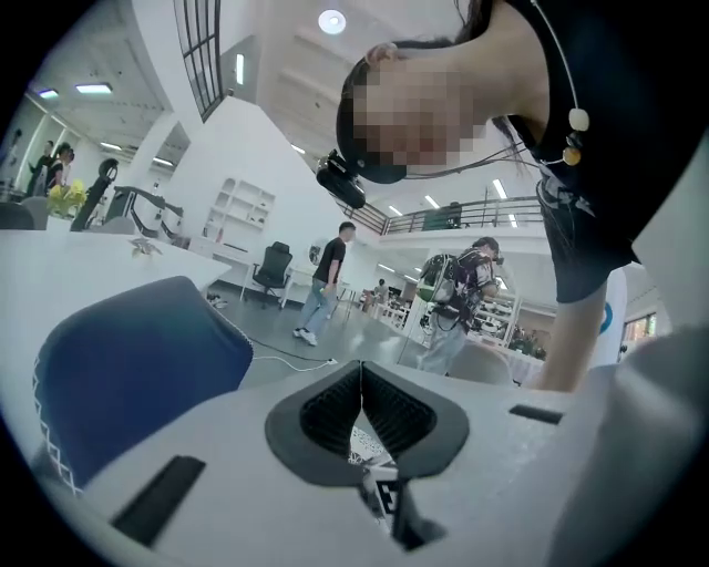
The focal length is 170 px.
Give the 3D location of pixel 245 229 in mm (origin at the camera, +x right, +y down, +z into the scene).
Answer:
(-1952, -908, 2549)

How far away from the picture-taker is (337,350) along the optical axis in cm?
197.3

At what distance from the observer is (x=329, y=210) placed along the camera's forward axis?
338.9 cm

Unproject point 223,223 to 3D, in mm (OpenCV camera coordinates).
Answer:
(-2217, -971, 2261)

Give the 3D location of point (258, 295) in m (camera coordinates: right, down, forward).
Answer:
(-1.867, 0.265, 2.915)

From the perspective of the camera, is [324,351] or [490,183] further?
[490,183]

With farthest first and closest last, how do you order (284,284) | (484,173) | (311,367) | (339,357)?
(484,173), (284,284), (339,357), (311,367)

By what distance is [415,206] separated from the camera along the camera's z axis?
753.0 centimetres

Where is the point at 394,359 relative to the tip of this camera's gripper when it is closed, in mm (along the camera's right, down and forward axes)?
(565, 1114, 2210)

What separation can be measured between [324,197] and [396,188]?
4752 mm

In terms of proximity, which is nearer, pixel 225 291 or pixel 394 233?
pixel 225 291

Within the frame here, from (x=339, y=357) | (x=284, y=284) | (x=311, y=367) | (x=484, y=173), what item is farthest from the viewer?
(x=484, y=173)

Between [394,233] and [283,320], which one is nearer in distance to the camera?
[283,320]

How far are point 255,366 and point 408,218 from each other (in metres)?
5.615

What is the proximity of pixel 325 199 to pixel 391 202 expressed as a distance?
565.8 cm

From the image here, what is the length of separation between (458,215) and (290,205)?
403.1 centimetres

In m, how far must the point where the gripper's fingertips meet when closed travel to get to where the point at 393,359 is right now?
2.513

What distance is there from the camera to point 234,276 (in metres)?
2.676

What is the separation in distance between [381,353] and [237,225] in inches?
125.53

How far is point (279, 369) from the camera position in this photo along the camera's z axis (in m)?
1.185

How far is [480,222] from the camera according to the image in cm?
339.1

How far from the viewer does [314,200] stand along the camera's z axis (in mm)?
3150

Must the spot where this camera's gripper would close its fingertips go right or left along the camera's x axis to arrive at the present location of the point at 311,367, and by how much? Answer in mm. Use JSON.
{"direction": "left", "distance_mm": 415}

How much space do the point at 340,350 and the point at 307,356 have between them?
1.769 ft

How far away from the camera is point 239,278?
2.738m

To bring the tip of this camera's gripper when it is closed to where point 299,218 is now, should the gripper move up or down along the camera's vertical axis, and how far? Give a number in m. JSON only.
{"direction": "up", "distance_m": 1.283}

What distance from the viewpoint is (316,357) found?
1.620 metres
